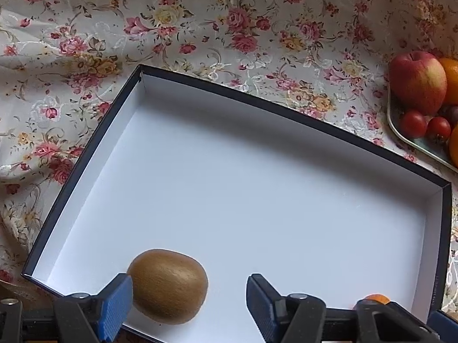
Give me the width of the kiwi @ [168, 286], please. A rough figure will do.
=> 2 inches
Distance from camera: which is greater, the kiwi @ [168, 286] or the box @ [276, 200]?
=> The box
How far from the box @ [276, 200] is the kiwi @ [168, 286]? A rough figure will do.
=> 5 inches
